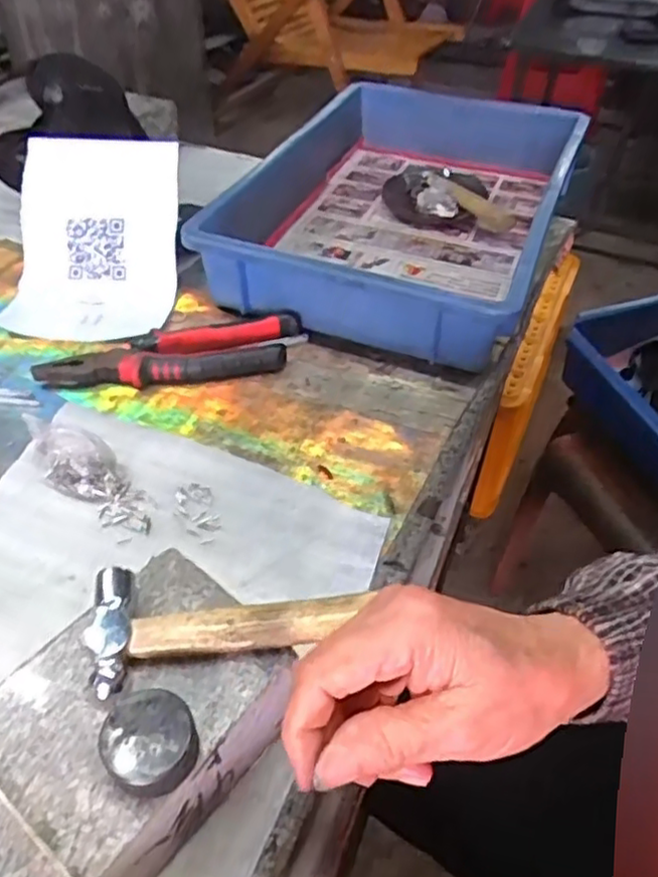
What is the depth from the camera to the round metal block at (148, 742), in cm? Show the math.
Opposite edges: (148, 689), (148, 797)
Actual size across the view: about 4.5 cm
Size in pixels = 797 - 689 = 108 px
Focal length: about 680 px
Depth = focal length * actual size / size in pixels = 680 * 4.5 / 108 = 28.3 cm
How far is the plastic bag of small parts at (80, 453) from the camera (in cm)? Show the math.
Opposite edges: (24, 414), (124, 489)
Actual size across the view: about 8.8 cm
Size in pixels = sqrt((124 - 24)^2 + (489 - 414)^2) = 125 px
Depth = focal length * actual size / size in pixels = 680 * 8.8 / 125 = 47.9 cm
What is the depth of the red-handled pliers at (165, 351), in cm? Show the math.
Opposite edges: (31, 374), (299, 334)
Actual size across the view: about 22.6 cm
Size in pixels = sqrt((299 - 31)^2 + (374 - 334)^2) = 271 px
Depth = focal length * actual size / size in pixels = 680 * 22.6 / 271 = 56.7 cm
